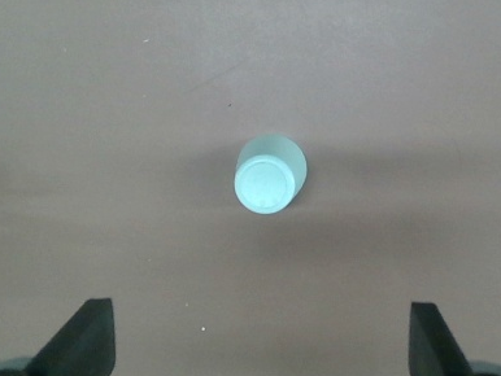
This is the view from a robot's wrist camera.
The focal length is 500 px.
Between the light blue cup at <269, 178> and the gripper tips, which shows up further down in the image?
The gripper tips are further down in the image.
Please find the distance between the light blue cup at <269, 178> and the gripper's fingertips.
The light blue cup at <269, 178> lies roughly 29.8 cm from the fingertips.
